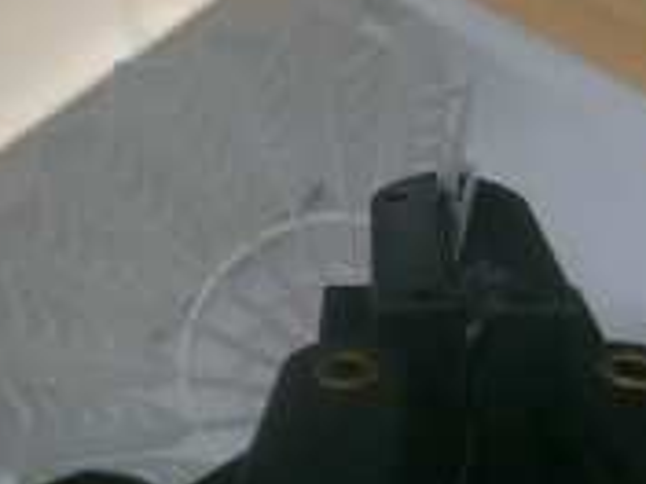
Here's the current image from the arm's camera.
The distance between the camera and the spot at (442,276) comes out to 86 millimetres.
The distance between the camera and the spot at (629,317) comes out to 329 millimetres.
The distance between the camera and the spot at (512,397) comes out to 79 millimetres.
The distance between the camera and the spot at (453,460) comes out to 81 millimetres.
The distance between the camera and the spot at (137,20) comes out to 446 millimetres.
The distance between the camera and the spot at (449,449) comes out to 81 millimetres.
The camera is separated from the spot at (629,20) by 449 millimetres.
